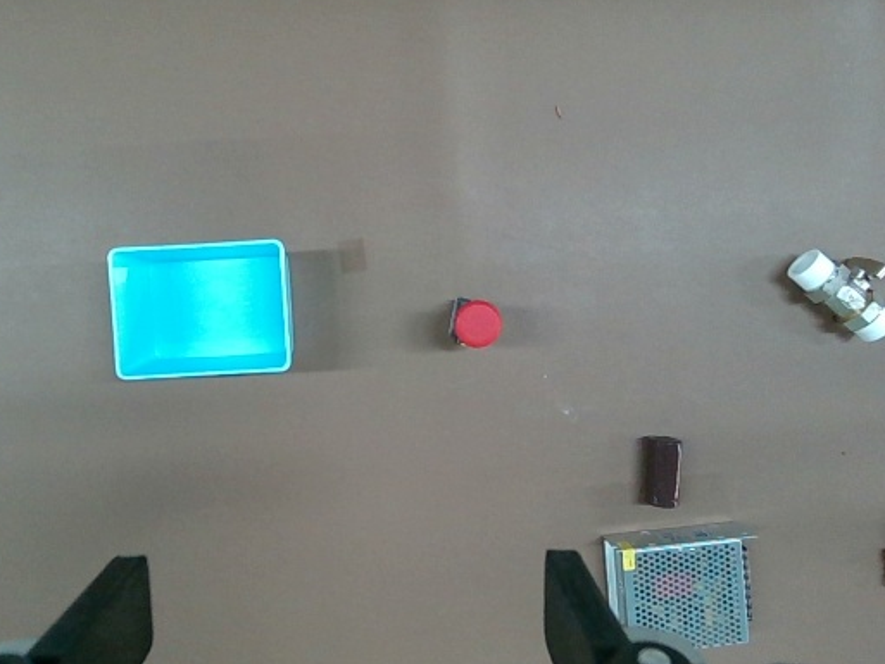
Looking at the picture, what's the actual width of the red button located at [478, 325], in centimetres?
Something like 3.8 cm.
How far does the red button located at [478, 325] lie from the point of view of this shot, in centimetres?
It's roughly 54.2 cm from the lens.
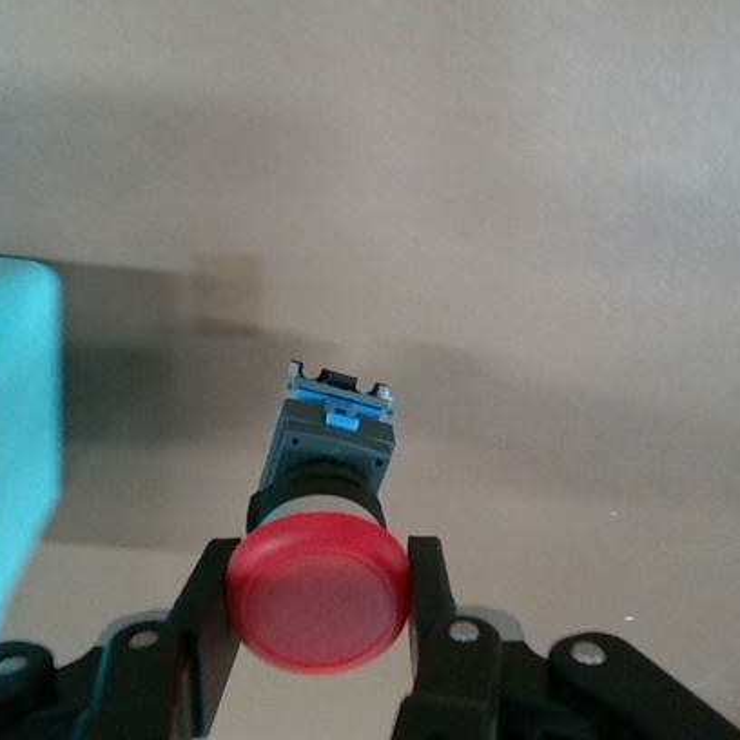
How far does the red button located at [316, 581] lie from the point of view of this shot, in centimetres?
It's roughly 13.4 cm from the lens.
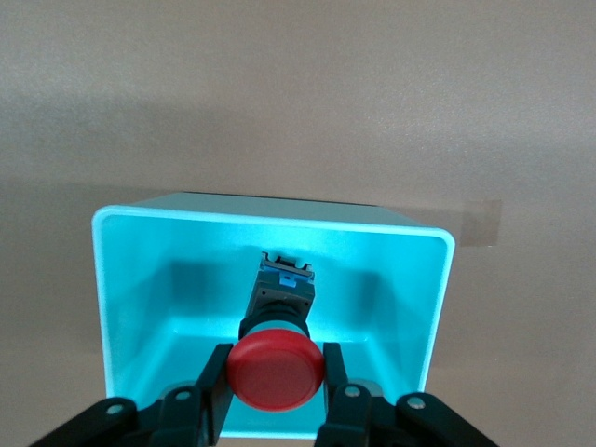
How far does the red button located at [276, 367] lie from the point of view of this shot, in centimetres?
It's roughly 13.4 cm from the lens.
